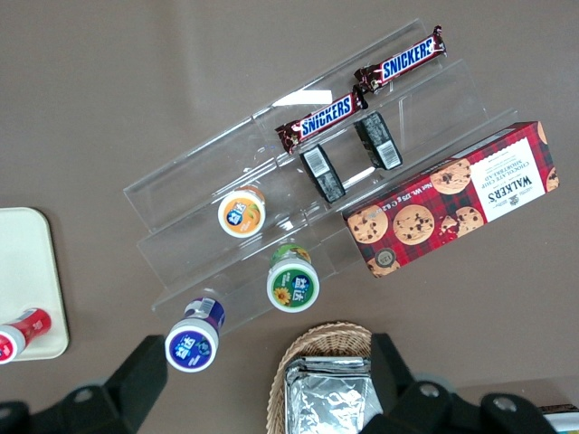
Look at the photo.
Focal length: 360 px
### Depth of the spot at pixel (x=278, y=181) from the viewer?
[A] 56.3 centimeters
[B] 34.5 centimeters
A

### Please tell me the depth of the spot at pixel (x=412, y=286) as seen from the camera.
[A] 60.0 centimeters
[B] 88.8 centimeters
A

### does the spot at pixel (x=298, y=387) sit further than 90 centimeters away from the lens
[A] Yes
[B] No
B

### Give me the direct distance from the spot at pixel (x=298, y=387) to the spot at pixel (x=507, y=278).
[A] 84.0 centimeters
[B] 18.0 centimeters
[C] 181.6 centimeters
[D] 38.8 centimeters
D

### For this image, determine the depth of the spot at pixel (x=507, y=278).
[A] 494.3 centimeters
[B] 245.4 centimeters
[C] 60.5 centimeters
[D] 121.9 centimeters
C

